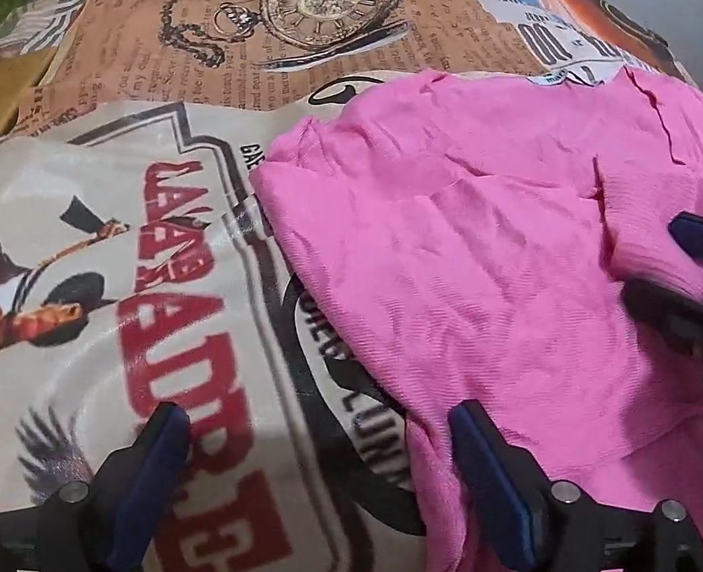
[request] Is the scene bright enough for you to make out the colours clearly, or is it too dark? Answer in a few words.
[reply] Bright enough, colours are clear
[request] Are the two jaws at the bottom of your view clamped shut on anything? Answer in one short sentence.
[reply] No, those two jaws are spread wide apart and not clamped shut on anything.
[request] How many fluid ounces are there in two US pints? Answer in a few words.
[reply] 32 fluid ounces
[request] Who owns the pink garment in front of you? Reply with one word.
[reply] Unknown
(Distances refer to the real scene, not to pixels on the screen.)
[request] Give me the direct distance from the point at column 410, row 333 to the point at column 36, row 108. Round it.
[reply] ~12 in
[request] Do you think the point at column 140, row 387 or the point at column 36, row 108 is closer to the camera?
[reply] Should be the point at column 140, row 387.
[request] Is it the printed sheet seen at column 182, row 286 or the point at column 389, row 21 that's farther from the camera?
[reply] The point at column 389, row 21 is the farther one.
